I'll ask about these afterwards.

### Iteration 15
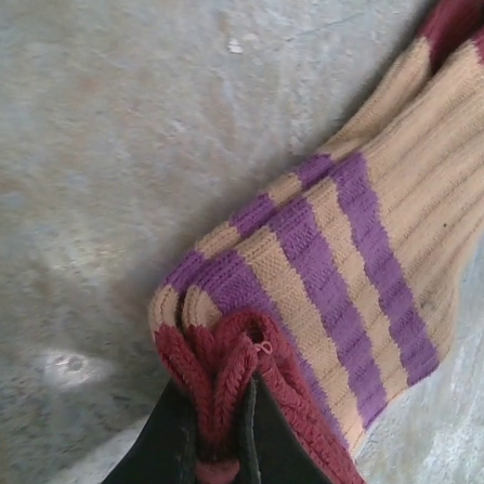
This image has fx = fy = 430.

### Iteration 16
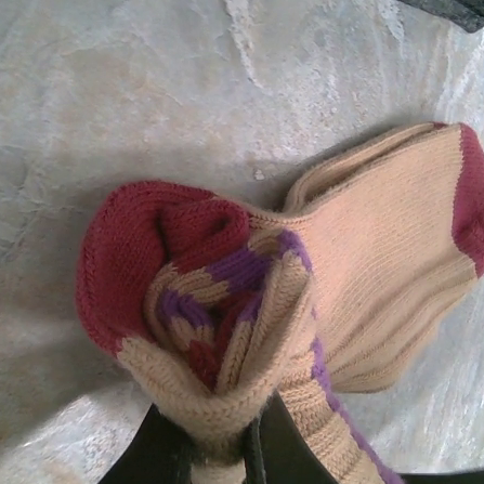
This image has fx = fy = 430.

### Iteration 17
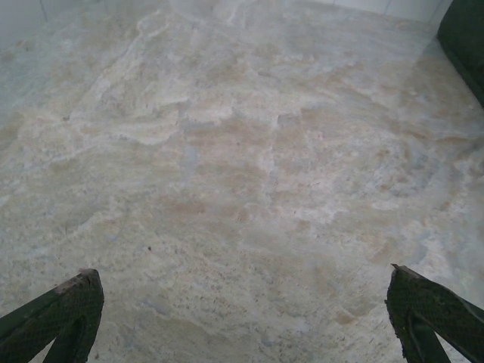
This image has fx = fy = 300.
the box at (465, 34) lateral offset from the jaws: right by 0.242 meters
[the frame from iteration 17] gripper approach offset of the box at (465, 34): 0.290 meters
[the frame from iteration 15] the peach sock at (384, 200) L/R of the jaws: right
